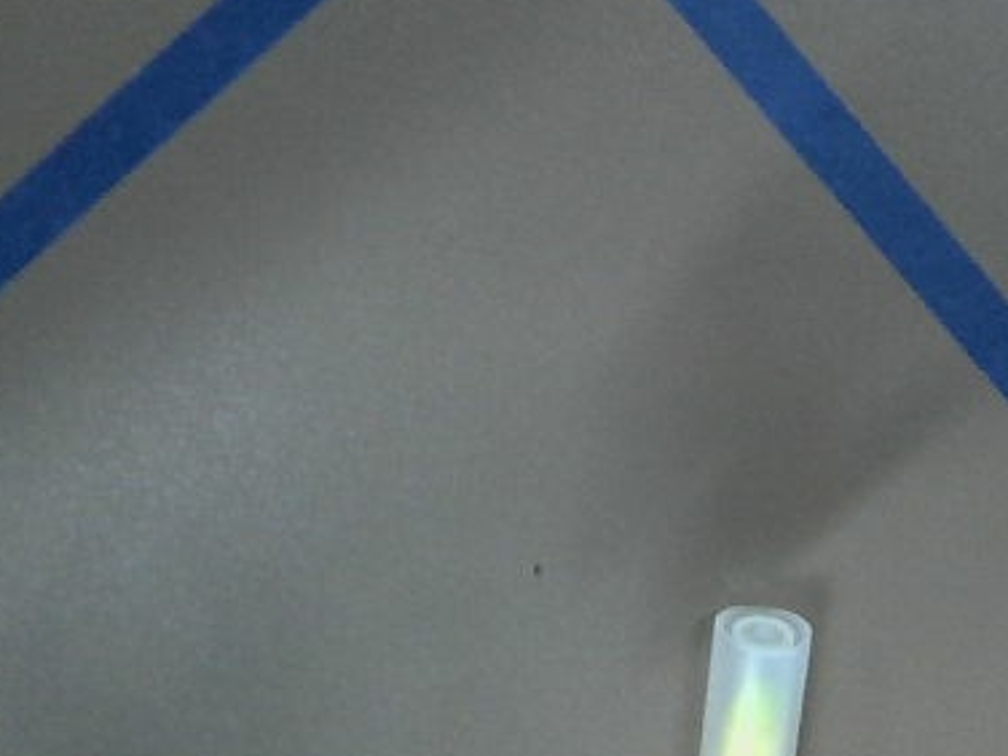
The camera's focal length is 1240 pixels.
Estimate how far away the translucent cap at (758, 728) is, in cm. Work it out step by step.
Physical size ≈ 1.5 cm
Edges: (703, 723), (796, 733)
Apparent size = √((796 − 703)² + (733 − 723)²) = 94 px
Distance from the camera = focal length × physical size / apparent size = 1240 × 1.5 / 94 = 19.8 cm
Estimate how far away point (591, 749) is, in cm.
21.0
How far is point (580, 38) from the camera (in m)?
0.19
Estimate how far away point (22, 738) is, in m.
0.21
